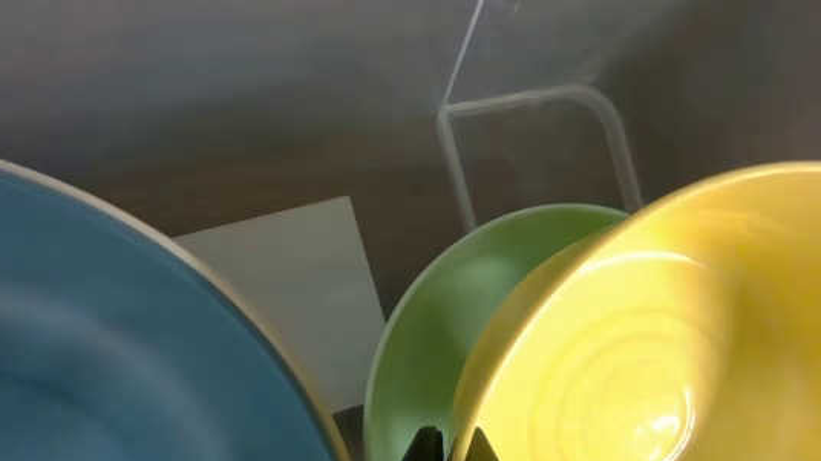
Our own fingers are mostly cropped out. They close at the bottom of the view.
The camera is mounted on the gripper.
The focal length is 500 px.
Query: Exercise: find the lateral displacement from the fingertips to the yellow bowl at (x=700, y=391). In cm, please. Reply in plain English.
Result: 6.5 cm to the right to line up with the yellow bowl at (x=700, y=391).
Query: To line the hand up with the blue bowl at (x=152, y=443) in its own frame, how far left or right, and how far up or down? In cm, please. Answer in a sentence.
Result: Move the gripper 8.3 cm to the left and 2.9 cm down.
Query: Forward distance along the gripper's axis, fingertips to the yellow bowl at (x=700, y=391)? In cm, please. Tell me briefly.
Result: It's 3.2 cm.
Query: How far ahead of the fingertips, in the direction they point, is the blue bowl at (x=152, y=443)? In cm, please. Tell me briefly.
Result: Roughly 3.1 cm ahead of the tips.
